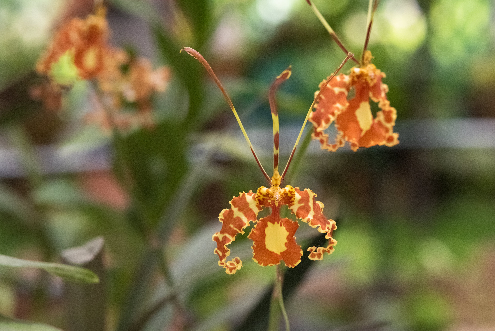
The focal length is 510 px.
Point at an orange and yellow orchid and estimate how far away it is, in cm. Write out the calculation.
Location: (274, 198)
Edges: (276, 79), (276, 263)
Size in the image = 263 − 79 = 184 px
Real size ≈ 10.5 cm
Depth = focal length × real size / size in the image = 510 × 10.5 / 184 = 29.1 cm
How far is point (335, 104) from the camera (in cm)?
31.1
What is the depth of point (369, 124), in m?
0.31
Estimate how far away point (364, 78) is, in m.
0.32
